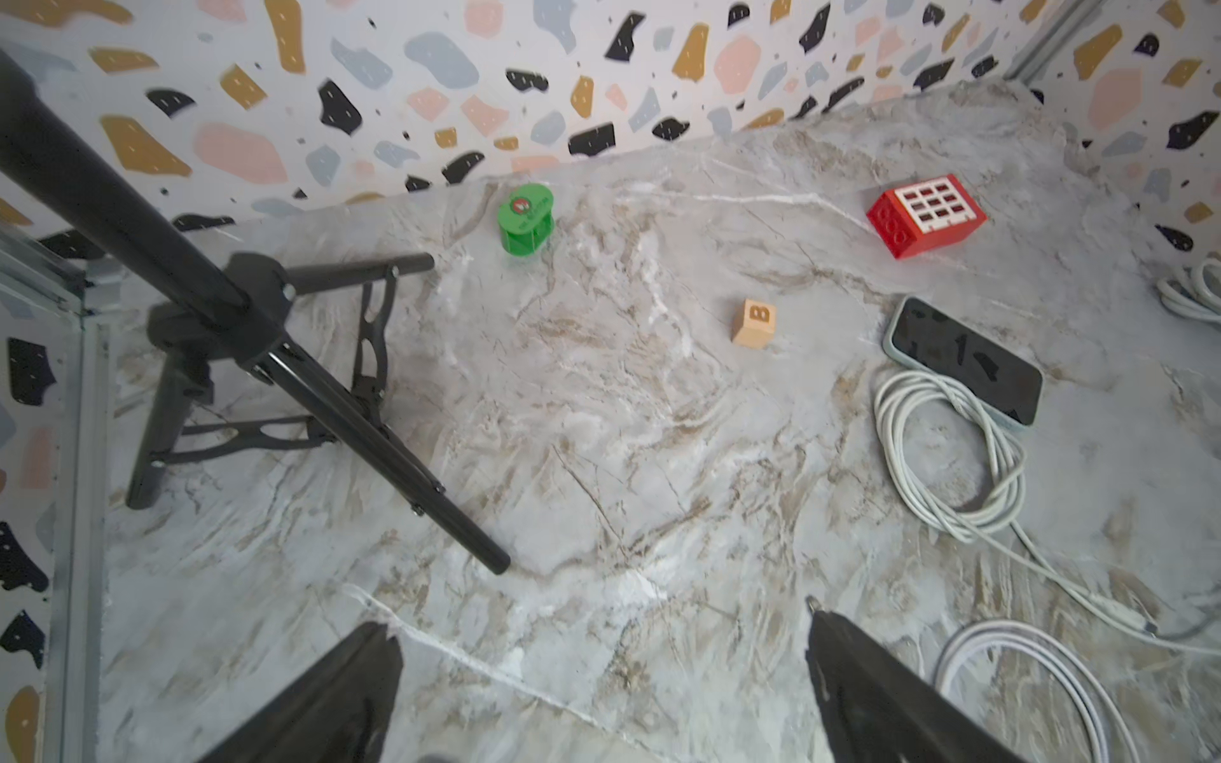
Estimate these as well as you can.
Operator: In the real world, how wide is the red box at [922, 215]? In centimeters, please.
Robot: 6.9 centimeters
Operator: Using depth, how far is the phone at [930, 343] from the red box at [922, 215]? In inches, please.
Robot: 5.3 inches
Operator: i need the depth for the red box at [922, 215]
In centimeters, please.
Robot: 45.6 centimeters
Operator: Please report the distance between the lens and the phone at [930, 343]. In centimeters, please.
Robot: 42.3 centimeters
